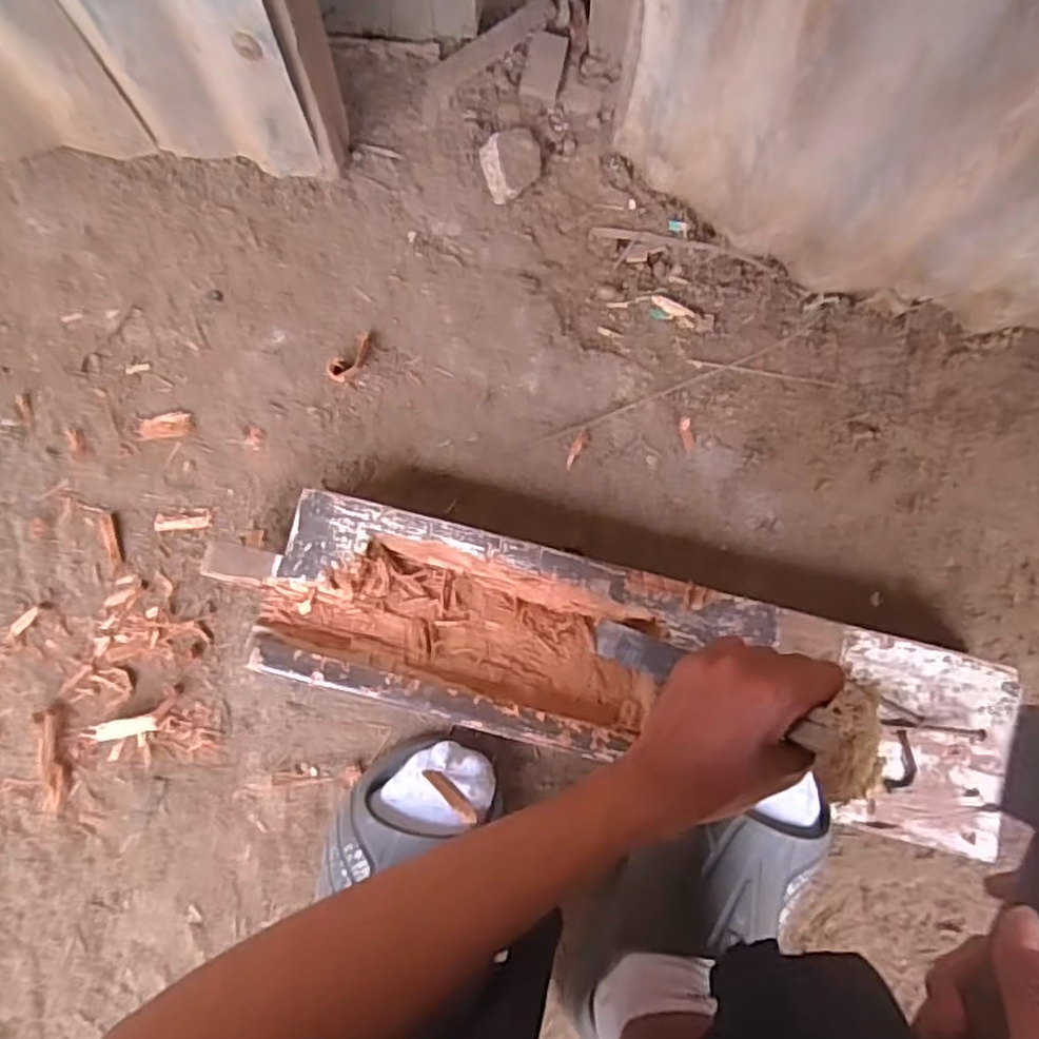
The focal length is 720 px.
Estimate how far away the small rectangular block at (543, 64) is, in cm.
62.2
